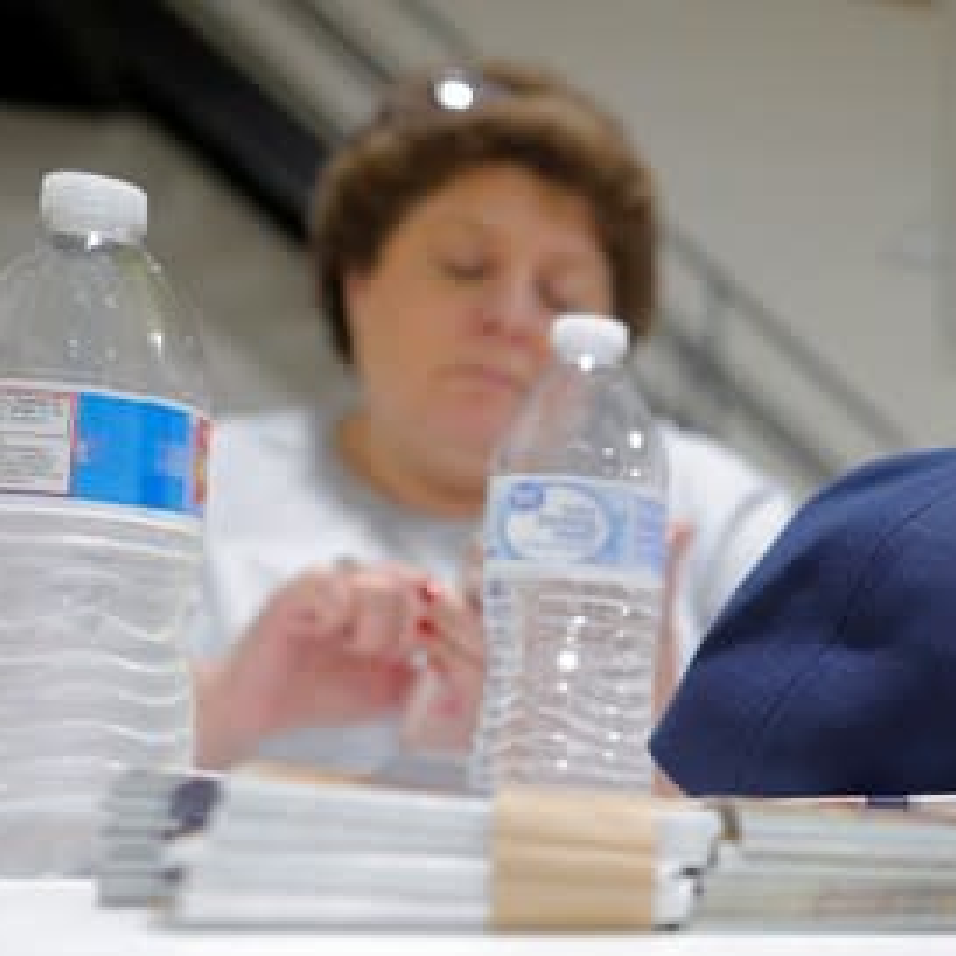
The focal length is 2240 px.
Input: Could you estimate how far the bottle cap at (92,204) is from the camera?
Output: 72.9 cm.
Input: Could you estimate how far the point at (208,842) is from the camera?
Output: 51.3 cm.
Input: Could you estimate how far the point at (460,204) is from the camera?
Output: 109.1 cm.
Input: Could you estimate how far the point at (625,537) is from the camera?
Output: 77.4 cm.
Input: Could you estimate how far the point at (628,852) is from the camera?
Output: 52.7 cm.
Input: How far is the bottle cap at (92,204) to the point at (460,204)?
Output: 37.2 cm.
